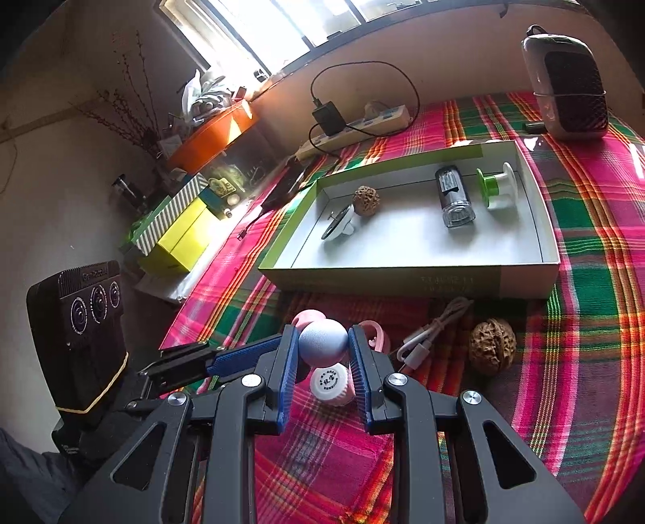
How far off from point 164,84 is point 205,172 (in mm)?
362

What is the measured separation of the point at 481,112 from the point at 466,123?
0.180ft

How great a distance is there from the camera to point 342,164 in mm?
388

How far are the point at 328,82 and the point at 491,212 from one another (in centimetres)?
48.5

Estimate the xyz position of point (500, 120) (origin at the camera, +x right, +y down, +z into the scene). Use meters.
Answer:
(0.264, -0.221, 0.242)

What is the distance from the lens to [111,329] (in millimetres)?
115

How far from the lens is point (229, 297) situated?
31.0 centimetres

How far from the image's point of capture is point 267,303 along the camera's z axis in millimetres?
256

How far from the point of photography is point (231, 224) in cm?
50.3

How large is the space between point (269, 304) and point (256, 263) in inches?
3.57

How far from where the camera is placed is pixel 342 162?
1.301ft

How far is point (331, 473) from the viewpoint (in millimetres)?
114

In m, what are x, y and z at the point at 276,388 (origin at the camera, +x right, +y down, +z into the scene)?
(-0.015, 0.039, 0.075)

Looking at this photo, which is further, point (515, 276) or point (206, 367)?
point (206, 367)

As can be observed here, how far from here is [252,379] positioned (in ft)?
0.26

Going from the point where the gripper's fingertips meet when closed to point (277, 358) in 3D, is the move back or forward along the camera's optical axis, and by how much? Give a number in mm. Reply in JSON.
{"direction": "back", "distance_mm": 38}

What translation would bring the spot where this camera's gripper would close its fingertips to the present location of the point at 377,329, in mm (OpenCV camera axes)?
(34, 0, 19)

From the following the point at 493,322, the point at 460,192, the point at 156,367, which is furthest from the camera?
the point at 460,192

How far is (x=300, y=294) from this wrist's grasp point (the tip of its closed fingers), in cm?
10.9

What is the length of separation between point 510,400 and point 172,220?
0.56 m

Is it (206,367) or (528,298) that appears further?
(206,367)

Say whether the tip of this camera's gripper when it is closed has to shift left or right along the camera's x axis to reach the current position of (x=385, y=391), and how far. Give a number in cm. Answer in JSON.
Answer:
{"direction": "right", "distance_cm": 2.1}

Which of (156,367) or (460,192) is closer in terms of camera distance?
(156,367)

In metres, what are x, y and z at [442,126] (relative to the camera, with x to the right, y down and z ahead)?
(0.191, -0.227, 0.307)

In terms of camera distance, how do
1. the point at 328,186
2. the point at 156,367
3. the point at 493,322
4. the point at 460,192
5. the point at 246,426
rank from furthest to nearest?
the point at 328,186
the point at 460,192
the point at 156,367
the point at 493,322
the point at 246,426

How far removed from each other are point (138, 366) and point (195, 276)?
0.33 metres

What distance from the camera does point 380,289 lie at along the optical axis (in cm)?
17.3
